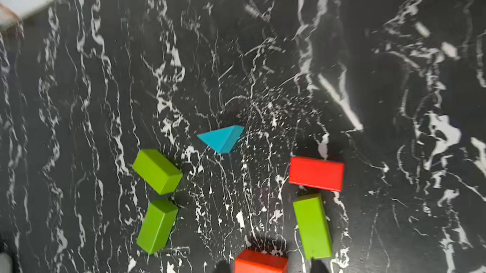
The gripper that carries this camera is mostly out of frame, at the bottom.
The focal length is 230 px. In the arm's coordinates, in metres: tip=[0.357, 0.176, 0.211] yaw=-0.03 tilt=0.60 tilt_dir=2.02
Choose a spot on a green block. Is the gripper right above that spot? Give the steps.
Green block: pixel (308, 206)
Spot straight below the gripper: (323, 195)
Gap right in the picture ≈ -0.016 m
Gap up in the picture ≈ -0.009 m
Picture right, in the arm's axes = (cos(yaw), sin(yaw)) = (cos(-0.03), sin(-0.03)) = (1.000, -0.030)
Picture up, in the arm's axes = (-sin(yaw), cos(yaw)) = (0.030, 1.000)
Move = gap right × picture right + gap up × picture up = -0.016 × (1.000, -0.030) + (-0.009) × (0.030, 1.000) = (-0.016, -0.009) m
New position = tip + move = (0.357, 0.176) + (-0.016, -0.009) = (0.341, 0.167) m
Distance to move = √((-0.016)² + (-0.009)²) = 0.018 m
Lined up (within 0.02 m)? 0.018 < 0.02, so yes
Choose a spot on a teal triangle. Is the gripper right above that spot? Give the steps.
Teal triangle: pixel (220, 139)
Spot straight below the gripper: (323, 195)
Gap right in the picture ≈ -0.125 m
Gap up in the picture ≈ 0.060 m
Picture right, in the arm's axes = (cos(yaw), sin(yaw)) = (cos(-0.03), sin(-0.03)) = (1.000, -0.030)
Picture up, in the arm's axes = (-sin(yaw), cos(yaw)) = (0.030, 1.000)
Move = gap right × picture right + gap up × picture up = -0.125 × (1.000, -0.030) + 0.060 × (0.030, 1.000) = (-0.123, 0.064) m
New position = tip + move = (0.357, 0.176) + (-0.123, 0.064) = (0.234, 0.240) m
Distance to move = √((-0.123)² + 0.064²) = 0.139 m
Lined up (within 0.02 m)? 0.139 ≥ 0.02, so no
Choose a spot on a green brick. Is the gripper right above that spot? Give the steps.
Green brick: pixel (162, 210)
Spot straight below the gripper: (323, 195)
Gap right in the picture ≈ -0.215 m
Gap up in the picture ≈ -0.028 m
Picture right, in the arm's axes = (cos(yaw), sin(yaw)) = (cos(-0.03), sin(-0.03)) = (1.000, -0.030)
Picture up, in the arm's axes = (-sin(yaw), cos(yaw)) = (0.030, 1.000)
Move = gap right × picture right + gap up × picture up = -0.215 × (1.000, -0.030) + (-0.028) × (0.030, 1.000) = (-0.216, -0.022) m
New position = tip + move = (0.357, 0.176) + (-0.216, -0.022) = (0.141, 0.154) m
Distance to move = √((-0.216)² + (-0.022)²) = 0.217 m
Lined up (within 0.02 m)? 0.217 ≥ 0.02, so no
